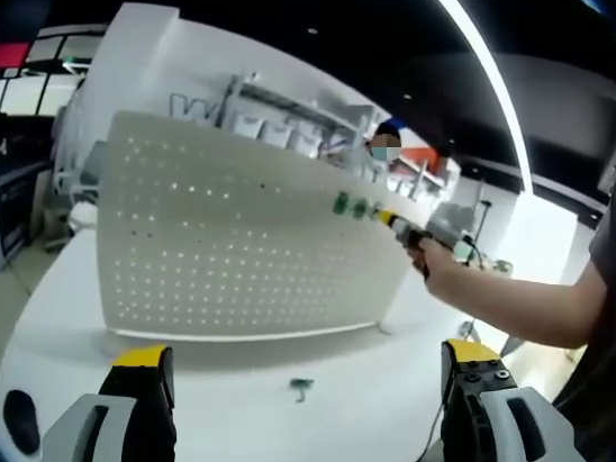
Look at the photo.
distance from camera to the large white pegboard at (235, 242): 36.4 cm
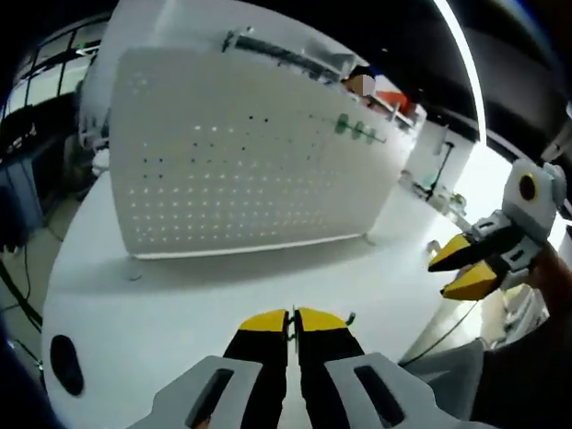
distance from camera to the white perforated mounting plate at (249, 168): 32.1 cm
